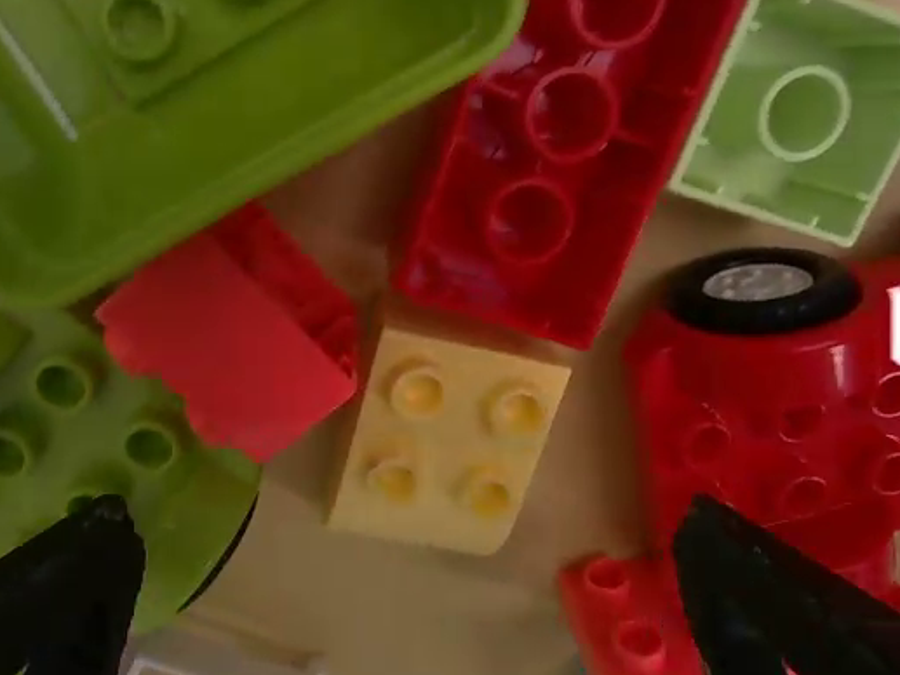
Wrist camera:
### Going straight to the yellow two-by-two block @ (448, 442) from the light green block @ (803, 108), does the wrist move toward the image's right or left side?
Left

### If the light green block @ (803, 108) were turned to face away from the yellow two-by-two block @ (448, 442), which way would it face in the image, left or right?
Right

